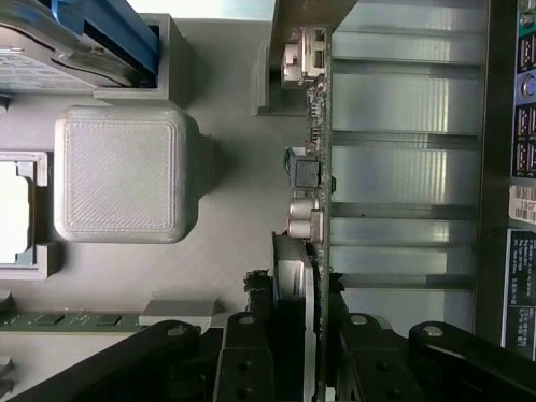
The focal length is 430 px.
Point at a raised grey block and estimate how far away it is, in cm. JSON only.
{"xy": [126, 170], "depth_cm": 8.6}
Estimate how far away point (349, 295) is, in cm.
23.5
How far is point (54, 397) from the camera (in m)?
0.07
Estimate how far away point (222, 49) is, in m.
0.23
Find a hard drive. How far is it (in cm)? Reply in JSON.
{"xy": [13, 20], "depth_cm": 9.7}
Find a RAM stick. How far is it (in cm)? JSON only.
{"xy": [56, 319], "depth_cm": 21.0}
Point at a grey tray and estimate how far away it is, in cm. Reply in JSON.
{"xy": [229, 258], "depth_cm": 22.9}
